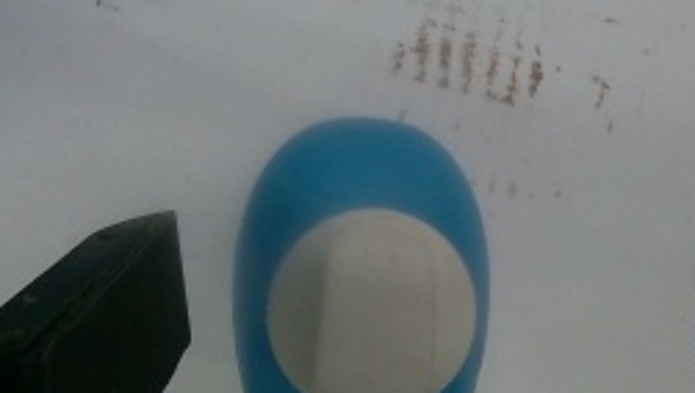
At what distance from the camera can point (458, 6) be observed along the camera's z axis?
0.28 m

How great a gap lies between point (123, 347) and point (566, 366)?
25.4 centimetres

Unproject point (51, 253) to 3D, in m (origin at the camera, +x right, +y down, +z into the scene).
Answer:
(-0.133, 0.026, 0.278)

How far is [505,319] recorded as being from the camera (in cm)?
28.3

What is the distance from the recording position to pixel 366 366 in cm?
8.6

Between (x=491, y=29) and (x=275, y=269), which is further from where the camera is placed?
(x=491, y=29)

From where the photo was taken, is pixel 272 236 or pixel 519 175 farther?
pixel 519 175

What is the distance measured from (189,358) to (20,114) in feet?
0.44

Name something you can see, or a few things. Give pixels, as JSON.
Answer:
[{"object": "bottle", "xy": [350, 161]}]

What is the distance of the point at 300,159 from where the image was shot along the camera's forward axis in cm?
11.7

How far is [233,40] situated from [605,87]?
0.582ft

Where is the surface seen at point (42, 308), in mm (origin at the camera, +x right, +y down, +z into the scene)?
(-34, 13, 70)

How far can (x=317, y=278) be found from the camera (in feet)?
0.28

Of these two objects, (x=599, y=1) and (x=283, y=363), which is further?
(x=599, y=1)

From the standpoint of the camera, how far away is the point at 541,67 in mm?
283

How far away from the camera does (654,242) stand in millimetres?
285

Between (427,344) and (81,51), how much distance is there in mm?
247

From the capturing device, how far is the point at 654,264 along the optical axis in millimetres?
285
